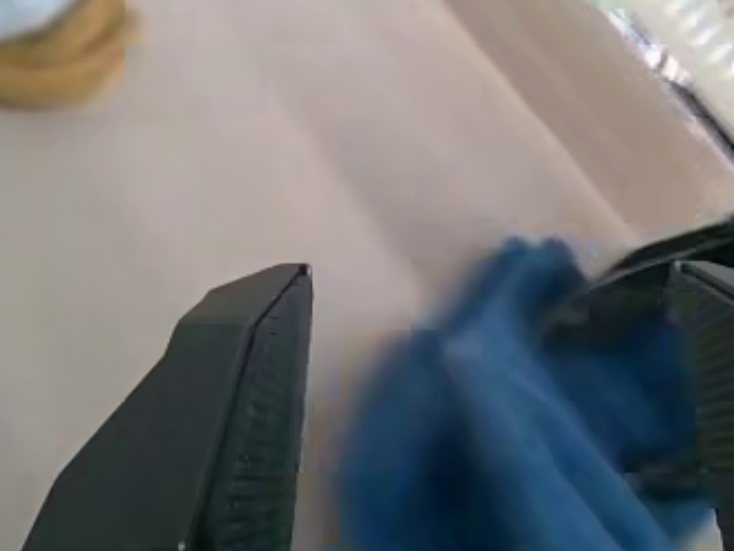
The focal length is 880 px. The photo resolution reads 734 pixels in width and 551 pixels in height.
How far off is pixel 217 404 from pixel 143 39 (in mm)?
167

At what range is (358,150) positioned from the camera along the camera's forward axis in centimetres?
25.5

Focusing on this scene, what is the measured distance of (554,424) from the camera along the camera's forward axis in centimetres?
20.2

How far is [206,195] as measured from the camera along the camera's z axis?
0.20 meters

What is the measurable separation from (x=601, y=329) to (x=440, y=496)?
89mm

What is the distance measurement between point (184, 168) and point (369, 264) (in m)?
0.05

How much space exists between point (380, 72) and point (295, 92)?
57mm

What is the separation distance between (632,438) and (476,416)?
77mm

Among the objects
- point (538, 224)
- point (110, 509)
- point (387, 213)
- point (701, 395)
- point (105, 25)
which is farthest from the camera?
point (538, 224)

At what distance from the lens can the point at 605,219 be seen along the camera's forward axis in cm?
35.8

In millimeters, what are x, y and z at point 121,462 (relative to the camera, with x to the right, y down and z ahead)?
(-18, 14, 67)

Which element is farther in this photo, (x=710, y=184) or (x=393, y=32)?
(x=710, y=184)

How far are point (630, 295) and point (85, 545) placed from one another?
0.20 metres

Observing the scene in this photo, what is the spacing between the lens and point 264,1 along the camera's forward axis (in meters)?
0.28

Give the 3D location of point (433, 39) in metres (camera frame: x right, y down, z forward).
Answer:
(0.027, -0.098, 0.359)

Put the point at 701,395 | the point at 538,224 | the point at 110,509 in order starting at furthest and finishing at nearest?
the point at 538,224, the point at 701,395, the point at 110,509

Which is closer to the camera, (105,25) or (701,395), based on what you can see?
(701,395)

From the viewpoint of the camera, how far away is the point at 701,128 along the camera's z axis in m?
0.55

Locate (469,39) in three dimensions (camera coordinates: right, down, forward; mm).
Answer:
(46, -107, 391)

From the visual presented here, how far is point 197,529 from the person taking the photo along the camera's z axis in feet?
0.20

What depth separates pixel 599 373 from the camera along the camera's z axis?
24.6cm

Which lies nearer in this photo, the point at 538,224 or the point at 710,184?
the point at 538,224

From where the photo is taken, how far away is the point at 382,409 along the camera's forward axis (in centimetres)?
18.2
